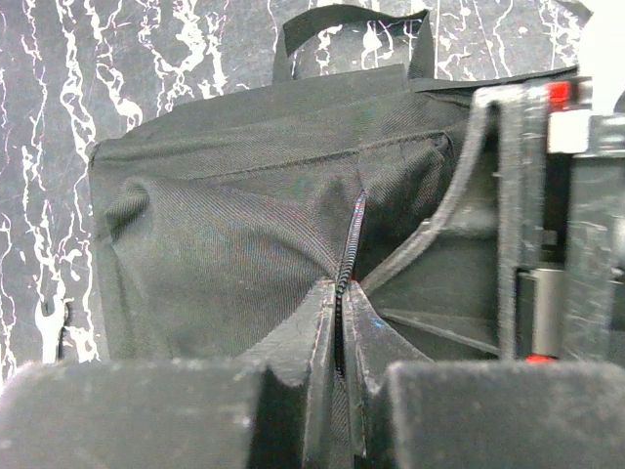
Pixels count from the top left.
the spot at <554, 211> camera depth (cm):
11
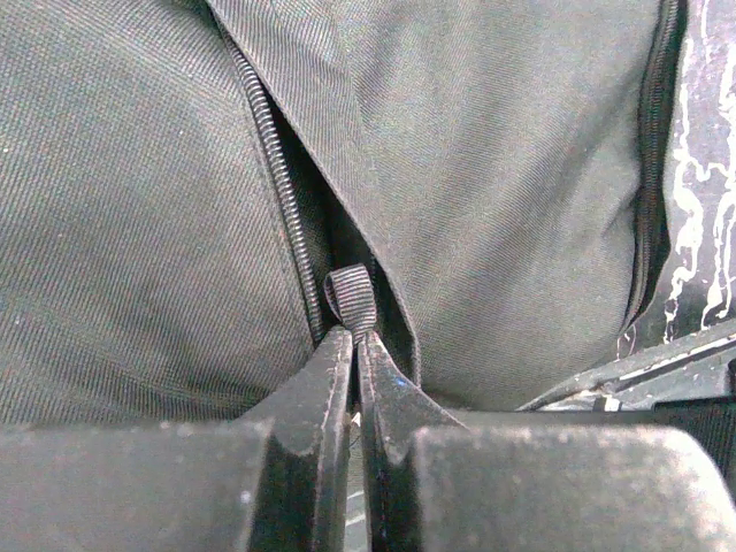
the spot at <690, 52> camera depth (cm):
32
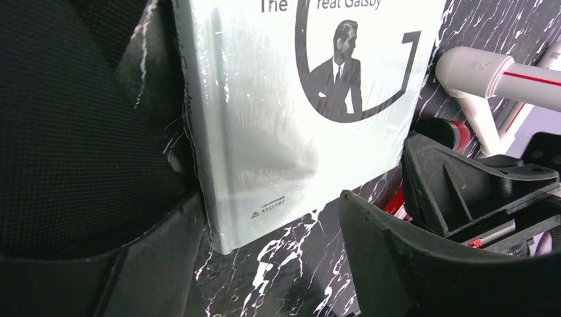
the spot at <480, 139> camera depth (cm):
41
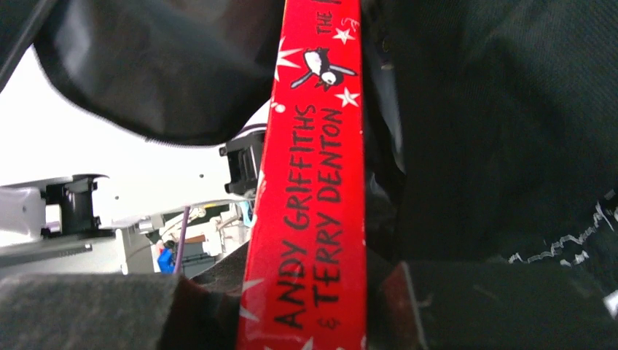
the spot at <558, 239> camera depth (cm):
18
